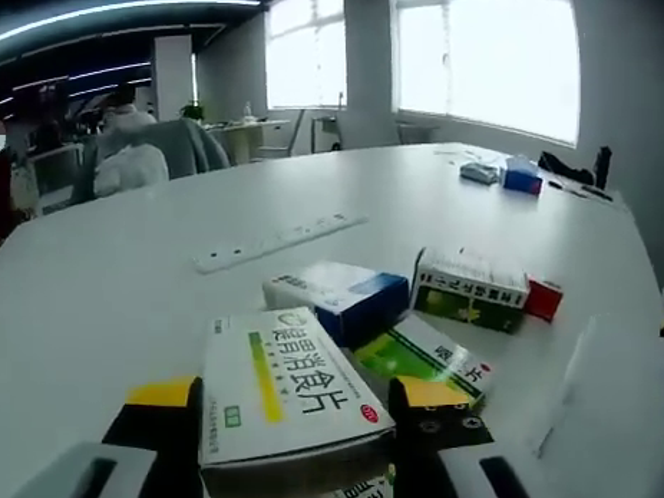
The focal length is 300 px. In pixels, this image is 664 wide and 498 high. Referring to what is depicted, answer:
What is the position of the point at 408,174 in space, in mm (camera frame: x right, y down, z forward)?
(229, -219, 865)

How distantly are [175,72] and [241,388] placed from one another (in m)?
6.18

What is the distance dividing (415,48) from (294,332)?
9.639ft

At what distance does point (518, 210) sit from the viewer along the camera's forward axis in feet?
2.06

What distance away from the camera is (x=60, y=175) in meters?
1.37

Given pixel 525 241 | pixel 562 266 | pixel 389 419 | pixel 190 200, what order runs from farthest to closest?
pixel 190 200
pixel 525 241
pixel 562 266
pixel 389 419

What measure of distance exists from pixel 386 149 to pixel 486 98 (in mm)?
1434

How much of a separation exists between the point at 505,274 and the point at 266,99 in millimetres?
4556

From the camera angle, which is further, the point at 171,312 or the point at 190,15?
the point at 190,15

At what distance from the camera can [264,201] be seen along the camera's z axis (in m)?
0.62

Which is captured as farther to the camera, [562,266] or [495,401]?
[562,266]

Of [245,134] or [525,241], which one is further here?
[245,134]

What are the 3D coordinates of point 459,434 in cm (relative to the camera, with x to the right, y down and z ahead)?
(3.7, 5.2, 6.8)

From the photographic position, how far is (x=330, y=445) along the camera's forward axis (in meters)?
0.08

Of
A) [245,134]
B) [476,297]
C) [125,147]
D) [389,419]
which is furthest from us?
[245,134]

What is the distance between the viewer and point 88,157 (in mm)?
892

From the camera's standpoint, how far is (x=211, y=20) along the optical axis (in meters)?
3.95

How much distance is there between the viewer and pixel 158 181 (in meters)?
0.90

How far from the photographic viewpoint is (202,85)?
215.86 inches

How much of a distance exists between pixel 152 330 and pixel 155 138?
1062 mm

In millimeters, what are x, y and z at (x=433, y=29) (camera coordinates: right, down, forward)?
(954, -1906, 2043)

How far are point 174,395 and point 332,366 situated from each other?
0.213 ft

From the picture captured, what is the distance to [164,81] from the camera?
434.2 centimetres
